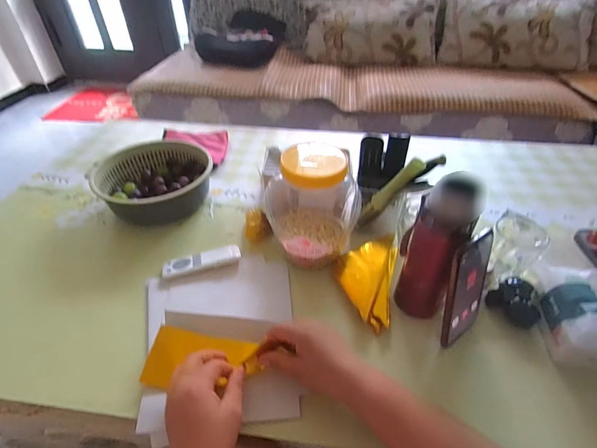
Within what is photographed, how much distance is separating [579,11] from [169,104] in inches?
73.93

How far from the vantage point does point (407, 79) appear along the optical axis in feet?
4.926

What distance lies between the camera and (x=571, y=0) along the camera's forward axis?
1.522 meters

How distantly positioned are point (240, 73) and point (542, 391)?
1.453 meters

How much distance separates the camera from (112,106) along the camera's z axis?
2.352m

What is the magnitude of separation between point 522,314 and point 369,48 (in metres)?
1.454

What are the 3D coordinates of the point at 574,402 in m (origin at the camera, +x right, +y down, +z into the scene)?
(0.339, 0.219, 0.407)

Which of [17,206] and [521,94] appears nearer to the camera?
[17,206]

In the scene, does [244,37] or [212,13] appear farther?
[212,13]

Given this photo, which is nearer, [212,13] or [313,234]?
[313,234]

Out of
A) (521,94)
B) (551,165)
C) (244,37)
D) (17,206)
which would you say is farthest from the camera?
(244,37)

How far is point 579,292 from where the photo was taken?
1.464ft

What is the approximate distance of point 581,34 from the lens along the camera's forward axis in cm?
150.2

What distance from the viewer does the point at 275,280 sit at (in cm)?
54.6

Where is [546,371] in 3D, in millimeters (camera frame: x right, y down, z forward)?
(327, 194, 436)

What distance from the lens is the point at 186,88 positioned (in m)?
1.360

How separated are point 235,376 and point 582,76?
7.086 feet

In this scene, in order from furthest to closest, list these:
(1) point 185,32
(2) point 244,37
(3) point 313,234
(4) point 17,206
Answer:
(1) point 185,32
(2) point 244,37
(4) point 17,206
(3) point 313,234

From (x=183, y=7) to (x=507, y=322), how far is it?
8.799ft

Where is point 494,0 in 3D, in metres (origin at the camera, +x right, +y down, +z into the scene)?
(0.933, -1.060, 1.575)

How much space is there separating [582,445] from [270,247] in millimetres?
482

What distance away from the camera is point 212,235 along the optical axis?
631mm

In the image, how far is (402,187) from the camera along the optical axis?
22.10 inches
